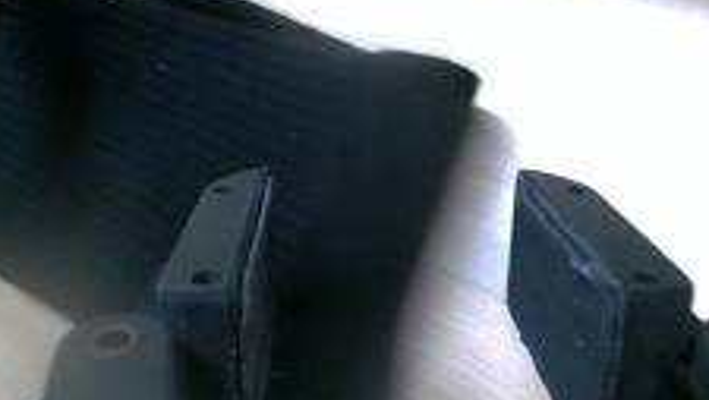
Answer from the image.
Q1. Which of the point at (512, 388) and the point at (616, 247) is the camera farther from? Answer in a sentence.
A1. Comparing the point at (616, 247) and the point at (512, 388), the more distant object is the point at (512, 388).

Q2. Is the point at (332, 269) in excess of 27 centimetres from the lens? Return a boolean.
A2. false

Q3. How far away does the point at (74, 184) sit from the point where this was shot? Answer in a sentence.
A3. From where the picture was taken, the point at (74, 184) is about 16.4 centimetres away.

